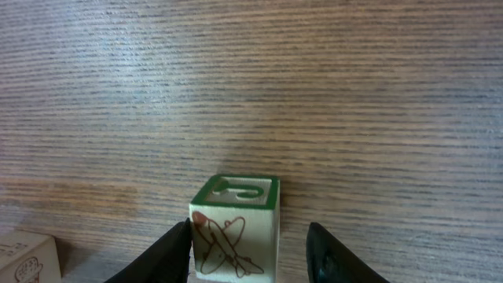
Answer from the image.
(1) Suppose a depth sensor read the wooden cube at (28, 255) as exactly as far away as the aeroplane cube at (234, 204), and the reading for the aeroplane cube at (234, 204) was accurate. Was the reading for the wooden cube at (28, 255) too high or too low?
Solution: Too low.
(2) If a depth image from this camera shows near things brighter, would the wooden cube at (28, 255) appear brighter than the aeroplane cube at (234, 204)?
Solution: No.
(3) If the aeroplane cube at (234, 204) were shoved straight away from the wooden cube at (28, 255), which way would it slide in the camera's view, left or right?
Solution: Right.
(4) A curtain drawn sideways across the camera's view hides the aeroplane cube at (234, 204) sooner than the wooden cube at (28, 255). Was it drawn from the left or right?
Solution: Right.
